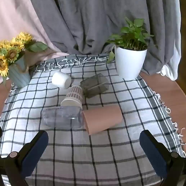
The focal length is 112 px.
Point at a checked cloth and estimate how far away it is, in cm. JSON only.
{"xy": [74, 155], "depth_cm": 28.8}
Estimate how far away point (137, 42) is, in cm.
38.4
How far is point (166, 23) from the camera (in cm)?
31.4
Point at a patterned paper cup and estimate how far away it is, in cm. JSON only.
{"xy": [73, 96], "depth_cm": 35.0}
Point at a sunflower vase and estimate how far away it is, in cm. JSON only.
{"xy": [19, 75], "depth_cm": 45.1}
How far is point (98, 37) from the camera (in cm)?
46.6
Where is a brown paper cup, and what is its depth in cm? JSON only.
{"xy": [103, 120], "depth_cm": 29.7}
